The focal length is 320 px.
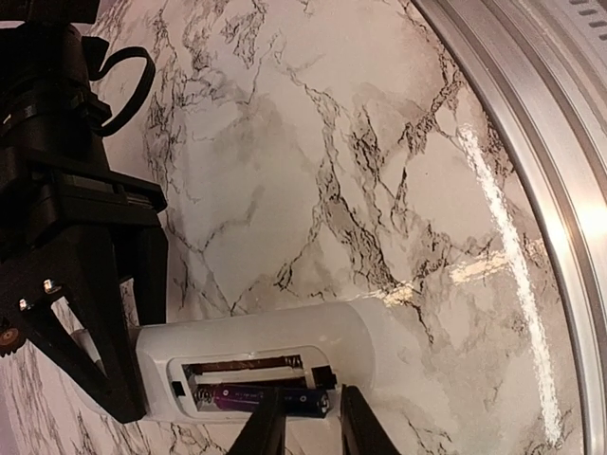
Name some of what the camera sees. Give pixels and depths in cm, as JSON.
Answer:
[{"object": "metal rail", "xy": [560, 190], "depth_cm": 12.0}, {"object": "white remote control", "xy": [285, 336], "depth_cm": 10.4}]

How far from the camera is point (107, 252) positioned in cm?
9.8

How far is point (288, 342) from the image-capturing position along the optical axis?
103mm

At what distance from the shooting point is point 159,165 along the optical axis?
8.53 inches

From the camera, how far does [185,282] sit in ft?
0.62

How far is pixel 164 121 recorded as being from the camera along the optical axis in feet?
0.74

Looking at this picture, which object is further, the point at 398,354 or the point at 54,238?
the point at 398,354

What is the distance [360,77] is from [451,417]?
0.608 feet

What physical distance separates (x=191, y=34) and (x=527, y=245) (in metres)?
0.30

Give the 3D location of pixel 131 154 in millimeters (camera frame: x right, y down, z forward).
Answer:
(-149, -67, 235)

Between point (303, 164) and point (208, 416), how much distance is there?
132 millimetres

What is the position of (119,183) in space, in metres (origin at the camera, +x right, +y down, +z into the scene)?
(-0.084, -0.022, 0.123)

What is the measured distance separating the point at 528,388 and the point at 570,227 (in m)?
0.08

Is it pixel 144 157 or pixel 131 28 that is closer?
pixel 144 157

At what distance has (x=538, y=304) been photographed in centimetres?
11.7

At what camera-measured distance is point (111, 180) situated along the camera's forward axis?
118mm

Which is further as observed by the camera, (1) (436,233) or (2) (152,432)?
(2) (152,432)

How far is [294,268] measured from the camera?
0.16m
